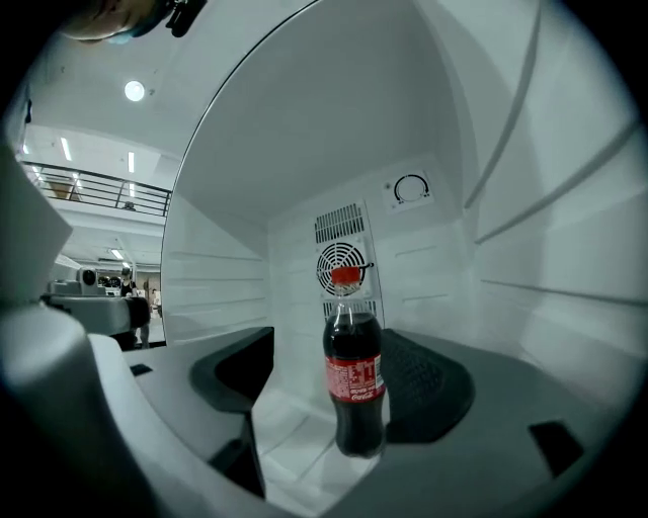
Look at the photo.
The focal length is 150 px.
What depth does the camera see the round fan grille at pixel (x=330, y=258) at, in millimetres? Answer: Roughly 241 millimetres from the viewpoint.
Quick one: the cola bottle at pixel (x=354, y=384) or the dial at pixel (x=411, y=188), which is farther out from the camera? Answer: The dial lies farther out.
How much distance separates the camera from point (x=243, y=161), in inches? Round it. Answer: Maybe 7 inches.
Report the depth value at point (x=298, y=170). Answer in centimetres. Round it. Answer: 21 centimetres or so.
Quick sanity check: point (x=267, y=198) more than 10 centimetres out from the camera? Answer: yep
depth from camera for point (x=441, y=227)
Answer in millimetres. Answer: Its depth is about 166 millimetres.
